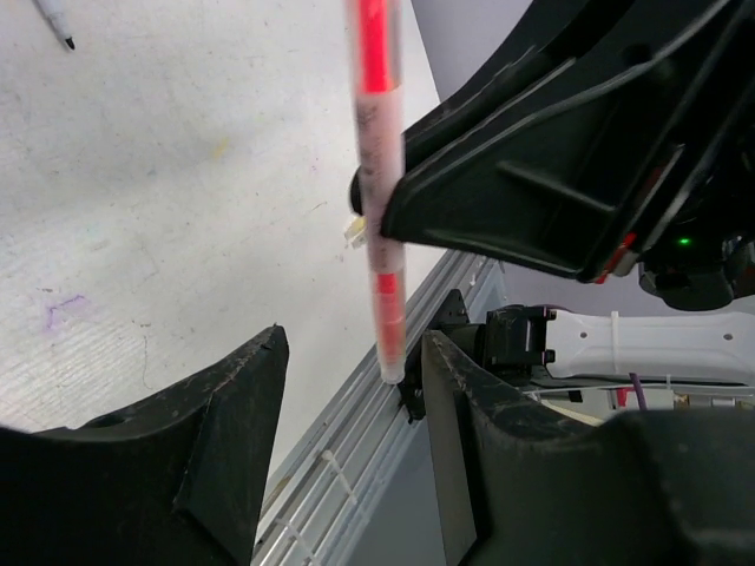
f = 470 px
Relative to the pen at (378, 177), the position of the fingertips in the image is lower.
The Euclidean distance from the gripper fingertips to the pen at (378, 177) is 2.4in.
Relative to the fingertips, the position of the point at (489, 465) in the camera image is lower.
